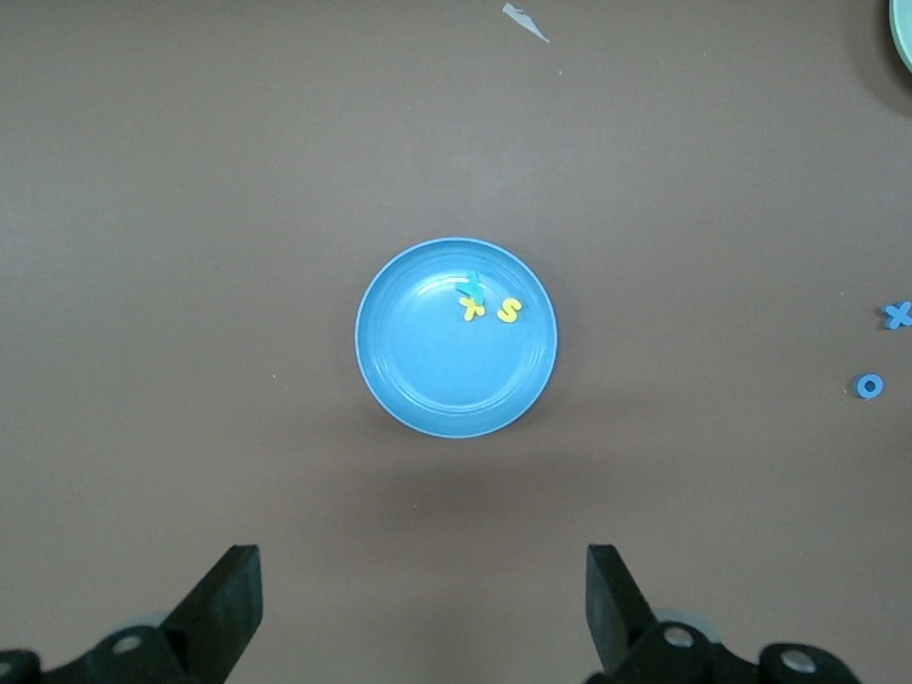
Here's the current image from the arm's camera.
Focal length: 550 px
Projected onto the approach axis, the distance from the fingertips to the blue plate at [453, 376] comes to 39.8 centimeters.
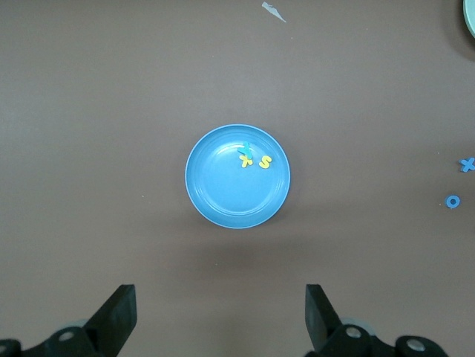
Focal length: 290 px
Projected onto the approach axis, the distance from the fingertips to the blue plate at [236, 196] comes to 39.8 centimeters.
